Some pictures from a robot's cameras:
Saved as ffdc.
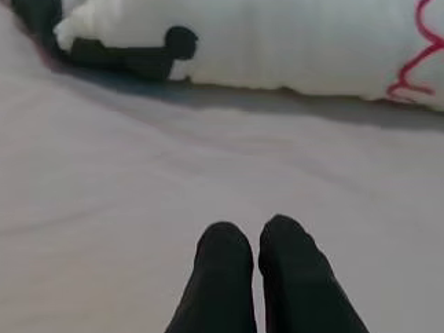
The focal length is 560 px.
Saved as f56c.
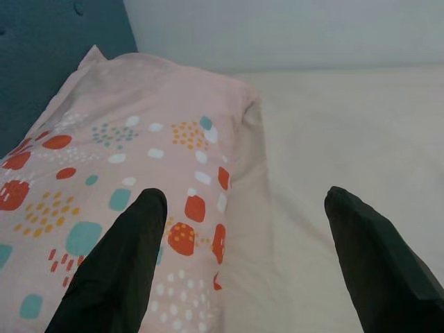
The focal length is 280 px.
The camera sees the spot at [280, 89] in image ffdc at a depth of 29.6 cm.
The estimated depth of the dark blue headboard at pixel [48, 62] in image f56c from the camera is 52.2 cm.
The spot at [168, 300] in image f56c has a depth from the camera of 22.8 cm.
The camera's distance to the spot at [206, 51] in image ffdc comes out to 27.7 cm.
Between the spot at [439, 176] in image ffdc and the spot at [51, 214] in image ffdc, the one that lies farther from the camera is the spot at [439, 176] in image ffdc.
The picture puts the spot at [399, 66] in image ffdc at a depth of 27.9 cm.
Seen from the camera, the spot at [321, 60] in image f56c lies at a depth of 82.3 cm.
